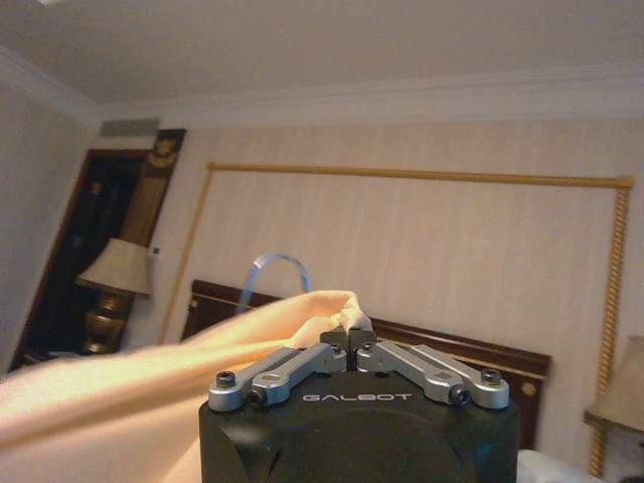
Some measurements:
The camera is separated from point 556,157 by 1.83 meters.
Looking at point 405,222 and point 606,316, the one further back is point 405,222.
The Euclidean distance from point 490,32 to point 288,111 measures 1.30 meters.
